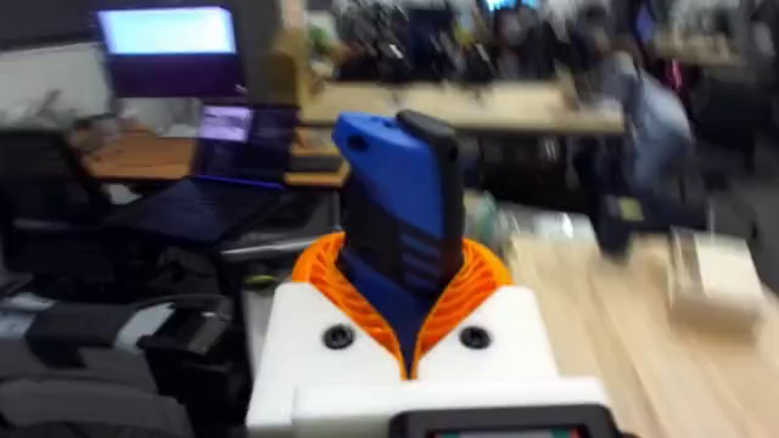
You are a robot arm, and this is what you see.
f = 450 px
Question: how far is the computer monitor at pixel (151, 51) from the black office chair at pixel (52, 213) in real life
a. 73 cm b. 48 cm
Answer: a

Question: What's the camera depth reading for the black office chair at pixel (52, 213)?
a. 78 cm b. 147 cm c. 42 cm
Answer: b

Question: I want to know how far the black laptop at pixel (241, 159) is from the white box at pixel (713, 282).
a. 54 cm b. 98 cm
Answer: b

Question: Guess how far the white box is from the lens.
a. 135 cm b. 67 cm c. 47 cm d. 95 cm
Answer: b

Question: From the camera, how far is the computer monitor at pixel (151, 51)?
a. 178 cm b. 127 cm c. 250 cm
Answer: a

